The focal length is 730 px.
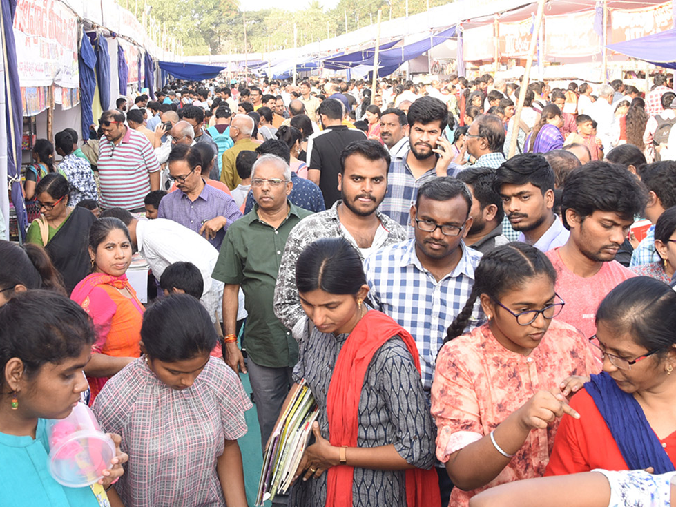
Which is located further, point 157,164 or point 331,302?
point 157,164

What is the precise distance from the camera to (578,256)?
2.83m

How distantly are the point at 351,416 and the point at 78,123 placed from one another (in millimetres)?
11401

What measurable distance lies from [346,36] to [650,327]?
107ft

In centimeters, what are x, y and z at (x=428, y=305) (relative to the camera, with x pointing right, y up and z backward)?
(35, -20, -284)

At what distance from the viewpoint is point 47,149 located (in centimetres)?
744

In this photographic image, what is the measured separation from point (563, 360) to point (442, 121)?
8.53 ft

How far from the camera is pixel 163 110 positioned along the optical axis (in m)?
14.2

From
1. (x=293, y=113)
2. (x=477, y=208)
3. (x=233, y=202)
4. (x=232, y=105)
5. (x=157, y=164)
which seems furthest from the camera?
(x=232, y=105)

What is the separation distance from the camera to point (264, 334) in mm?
3830

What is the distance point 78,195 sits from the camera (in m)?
6.60

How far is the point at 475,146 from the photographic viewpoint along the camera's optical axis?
6.16 meters

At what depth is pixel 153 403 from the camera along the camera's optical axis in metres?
2.29

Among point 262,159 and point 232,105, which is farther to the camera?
point 232,105

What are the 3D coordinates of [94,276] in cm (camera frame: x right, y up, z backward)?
(-111, -11, -335)

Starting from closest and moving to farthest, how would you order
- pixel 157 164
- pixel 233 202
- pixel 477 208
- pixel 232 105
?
pixel 477 208 → pixel 233 202 → pixel 157 164 → pixel 232 105

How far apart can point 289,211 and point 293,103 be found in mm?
8535

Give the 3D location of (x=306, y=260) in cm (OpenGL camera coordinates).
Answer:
(-10, -2, -239)

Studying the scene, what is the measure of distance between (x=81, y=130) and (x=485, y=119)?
7599 mm

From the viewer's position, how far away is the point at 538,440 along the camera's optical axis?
2196mm

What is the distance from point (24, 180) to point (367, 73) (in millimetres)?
20608

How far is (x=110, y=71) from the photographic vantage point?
13.3 m

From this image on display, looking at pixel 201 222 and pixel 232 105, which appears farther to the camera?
pixel 232 105
